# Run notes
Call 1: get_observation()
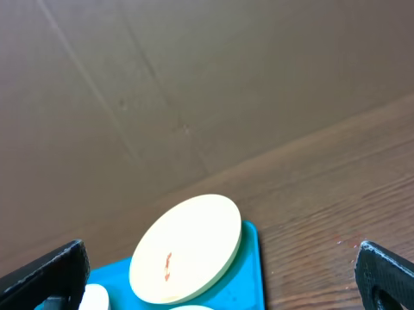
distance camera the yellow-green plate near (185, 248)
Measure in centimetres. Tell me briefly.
Depth: 43.6 cm.

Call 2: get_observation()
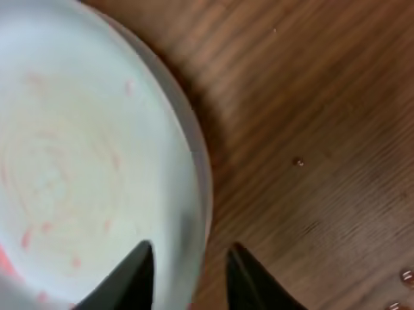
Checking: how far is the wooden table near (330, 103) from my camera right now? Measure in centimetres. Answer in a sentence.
The wooden table near (330, 103) sits about 13.1 cm away.

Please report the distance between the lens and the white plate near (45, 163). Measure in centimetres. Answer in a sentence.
The camera is 15.9 cm from the white plate near (45, 163).

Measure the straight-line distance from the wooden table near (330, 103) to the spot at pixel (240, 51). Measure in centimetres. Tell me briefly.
About 4.7 cm apart.

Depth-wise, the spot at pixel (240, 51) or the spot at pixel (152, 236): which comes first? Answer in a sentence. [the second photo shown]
The closer one is the spot at pixel (240, 51).

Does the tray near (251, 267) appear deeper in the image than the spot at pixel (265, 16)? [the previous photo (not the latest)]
Nope

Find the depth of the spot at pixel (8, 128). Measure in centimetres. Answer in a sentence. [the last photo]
Its depth is about 15.6 cm.

